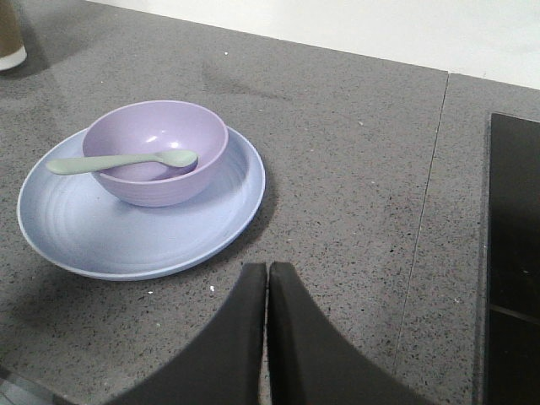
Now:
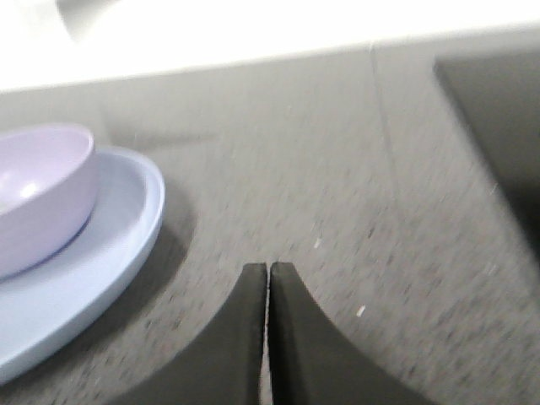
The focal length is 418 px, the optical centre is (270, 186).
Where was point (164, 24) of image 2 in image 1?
out of view
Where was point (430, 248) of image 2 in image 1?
[422, 270]
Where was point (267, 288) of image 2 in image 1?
on the gripper
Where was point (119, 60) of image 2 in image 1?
[231, 13]
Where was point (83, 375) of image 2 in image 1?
[204, 282]
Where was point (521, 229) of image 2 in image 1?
[484, 277]
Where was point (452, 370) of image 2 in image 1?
[405, 344]
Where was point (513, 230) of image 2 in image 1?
[478, 275]
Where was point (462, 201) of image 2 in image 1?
[457, 243]
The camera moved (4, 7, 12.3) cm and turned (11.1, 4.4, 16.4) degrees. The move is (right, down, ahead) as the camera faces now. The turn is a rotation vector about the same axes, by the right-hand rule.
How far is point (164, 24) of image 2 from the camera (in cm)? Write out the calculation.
Same point in image 1: out of view, so can't triangulate
Estimated depth ≈ 57.8 cm
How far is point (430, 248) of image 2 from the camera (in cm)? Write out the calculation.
Same point in image 1: (422, 270)
Lens distortion: small
Corrected for the turn = (422, 270) rotated by (-11.1, -4.4, -16.4) degrees = (423, 310)
Parallax in y = 310 − 248 = 62 px
Pixels from centre = 310 − 186 = 124 px
Depth = (focal length × move down − pixels from centre × move ahead) ÷ parallax = (418 × 7 − 124 × 12.3) ÷ 62 = (2926 − 1525.2) ÷ 62 = 1400.8 ÷ 62 = 22.6 cm
